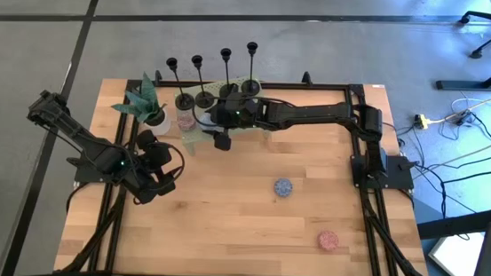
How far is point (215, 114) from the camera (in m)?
0.815
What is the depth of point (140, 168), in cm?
73.6
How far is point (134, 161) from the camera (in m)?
0.690
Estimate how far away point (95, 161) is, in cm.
64.0
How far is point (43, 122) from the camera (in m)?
0.705
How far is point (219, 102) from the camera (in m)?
0.899
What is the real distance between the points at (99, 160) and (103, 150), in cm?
2.4
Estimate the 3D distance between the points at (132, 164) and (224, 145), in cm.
27.6
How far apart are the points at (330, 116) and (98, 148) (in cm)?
56.3
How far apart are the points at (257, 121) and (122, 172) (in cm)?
36.6
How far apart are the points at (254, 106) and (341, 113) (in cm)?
22.5
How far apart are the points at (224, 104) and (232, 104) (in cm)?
12.3
